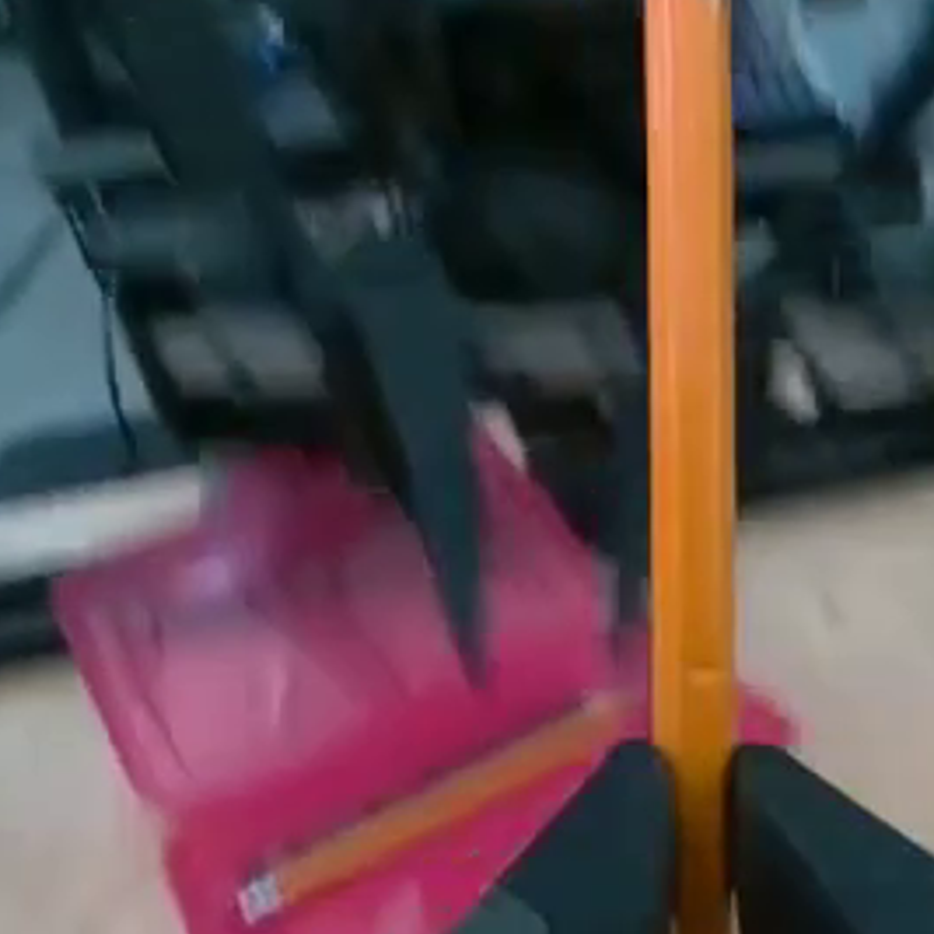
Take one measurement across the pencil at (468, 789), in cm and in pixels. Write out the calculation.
True size ~ 17.1 cm
Edges: (239, 911), (625, 706)
Size in the image = sqrt((625 - 239)**2 + (911 - 706)**2) = 437 px
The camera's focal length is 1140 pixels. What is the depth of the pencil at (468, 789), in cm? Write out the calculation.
Distance from the camera = focal length * true size / size in the image = 1140 * 17.1 / 437 = 44.6 cm
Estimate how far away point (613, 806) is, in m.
0.09
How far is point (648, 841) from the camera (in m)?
0.08
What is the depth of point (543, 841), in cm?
8.4
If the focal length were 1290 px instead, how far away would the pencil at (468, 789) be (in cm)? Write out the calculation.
Distance from the camera = focal length * true size / size in the image = 1290 * 17.1 / 437 = 50.5 cm
